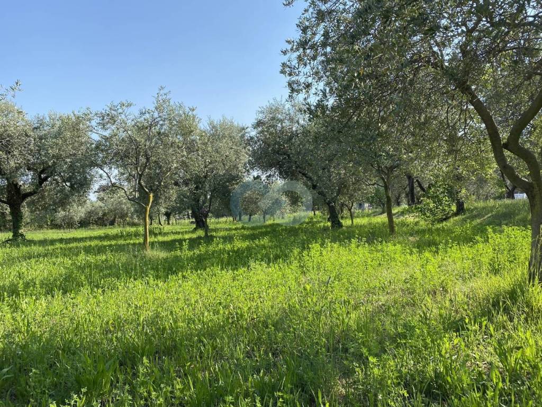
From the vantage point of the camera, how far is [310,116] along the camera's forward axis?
17.4 feet

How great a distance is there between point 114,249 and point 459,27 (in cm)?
1409

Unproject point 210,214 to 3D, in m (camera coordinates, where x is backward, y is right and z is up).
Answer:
(-48.19, -10.06, -1.89)

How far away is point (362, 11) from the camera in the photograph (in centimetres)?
363

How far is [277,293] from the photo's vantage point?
18.1 ft

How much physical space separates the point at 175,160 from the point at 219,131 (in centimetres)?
793

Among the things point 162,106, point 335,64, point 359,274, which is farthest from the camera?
point 162,106

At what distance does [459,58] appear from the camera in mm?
4773

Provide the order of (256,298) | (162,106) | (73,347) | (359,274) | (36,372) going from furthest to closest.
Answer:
(162,106), (359,274), (256,298), (73,347), (36,372)

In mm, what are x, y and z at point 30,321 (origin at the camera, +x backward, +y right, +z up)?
(-4621, -3822, -1884)

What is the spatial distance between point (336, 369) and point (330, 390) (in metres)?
0.30

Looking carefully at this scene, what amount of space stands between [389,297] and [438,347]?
2121mm

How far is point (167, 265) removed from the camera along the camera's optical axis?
8945 millimetres

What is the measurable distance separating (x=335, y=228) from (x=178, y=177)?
10562mm

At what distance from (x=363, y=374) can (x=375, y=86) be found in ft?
13.7

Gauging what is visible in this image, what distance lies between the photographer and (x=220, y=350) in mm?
3631

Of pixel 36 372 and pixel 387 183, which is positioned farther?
pixel 387 183

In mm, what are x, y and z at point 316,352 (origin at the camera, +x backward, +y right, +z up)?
(-3447, 538, -1770)

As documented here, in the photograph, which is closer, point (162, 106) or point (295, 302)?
point (295, 302)

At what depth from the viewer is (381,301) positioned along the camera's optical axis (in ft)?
16.4

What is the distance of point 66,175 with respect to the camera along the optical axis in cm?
2041

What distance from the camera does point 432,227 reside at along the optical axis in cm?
1538

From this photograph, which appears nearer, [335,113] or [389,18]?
[389,18]
